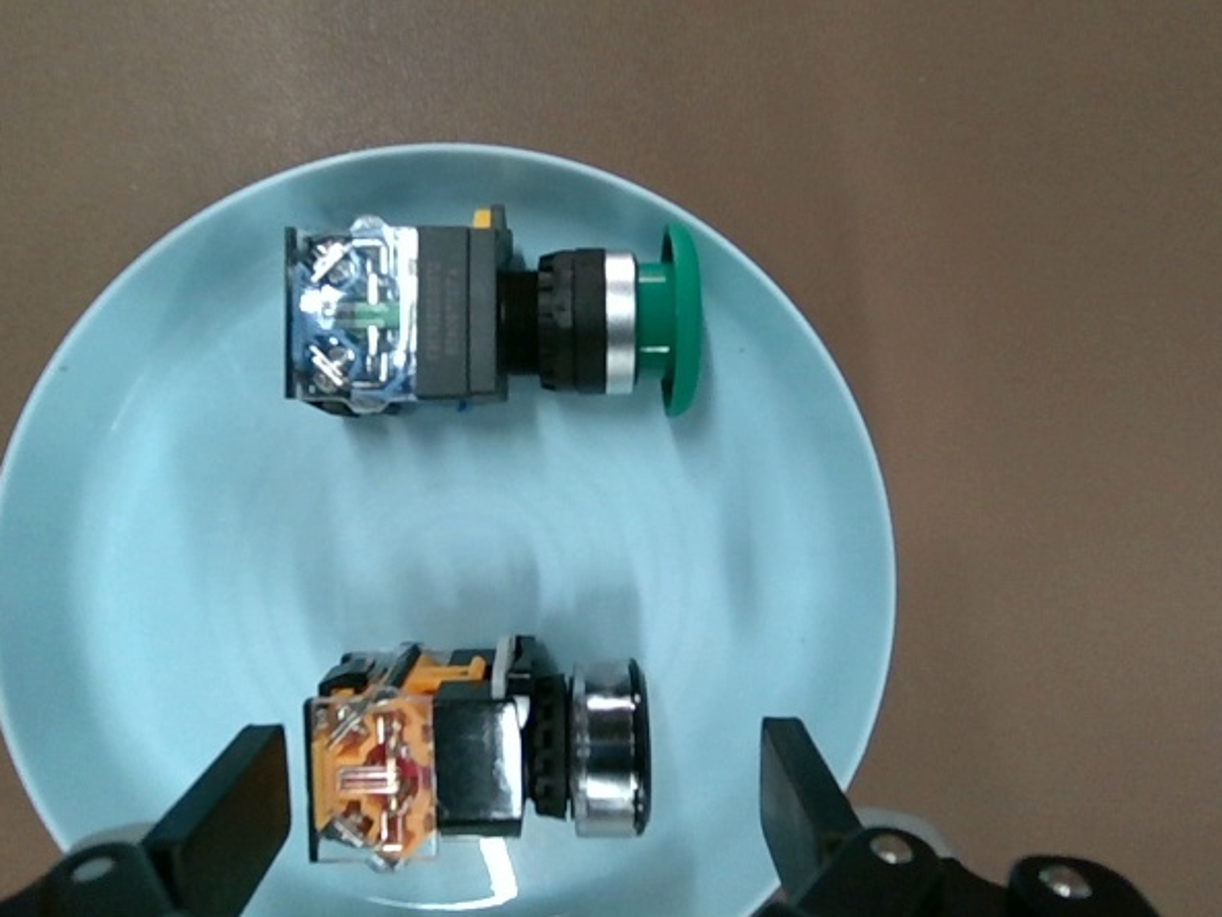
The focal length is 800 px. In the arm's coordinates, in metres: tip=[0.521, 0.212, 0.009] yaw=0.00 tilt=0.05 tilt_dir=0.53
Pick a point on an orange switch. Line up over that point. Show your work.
Orange switch: pixel (458, 769)
Spot straight below the gripper: (529, 737)
Offset right in the image ≈ -0.013 m
Offset up in the image ≈ 0.000 m
Image right, in the arm's axes = (cos(yaw), sin(yaw)) = (cos(0.00), sin(0.00)) = (1.000, 0.000)
Image up, in the arm's axes = (-sin(yaw), cos(yaw)) = (0.000, 1.000)
Move = offset right × image right + offset up × image up = -0.013 × (1.000, 0.000) + 0.000 × (0.000, 1.000) = (-0.013, 0.000) m
New position = tip + move = (0.521, 0.212) + (-0.013, 0.000) = (0.508, 0.212) m
Distance to move = √((-0.013)² + 0.000²) = 0.013 m
Lined up to begin with (within 0.02 m)? 0.013 < 0.02, so yes
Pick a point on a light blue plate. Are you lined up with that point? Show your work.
Light blue plate: pixel (163, 549)
Spot straight below the gripper: (529, 737)
Offset right in the image ≈ -0.079 m
Offset up in the image ≈ 0.038 m
Image right, in the arm's axes = (cos(yaw), sin(yaw)) = (cos(0.00), sin(0.00)) = (1.000, 0.000)
Image up, in the arm's axes = (-sin(yaw), cos(yaw)) = (0.000, 1.000)
Move = offset right × image right + offset up × image up = -0.079 × (1.000, 0.000) + 0.038 × (0.000, 1.000) = (-0.079, 0.038) m
New position = tip + move = (0.521, 0.212) + (-0.079, 0.038) = (0.442, 0.250) m
Distance to move = √((-0.079)² + 0.038²) = 0.088 m
Lined up (within 0.02 m)? 0.088 ≥ 0.02, so no
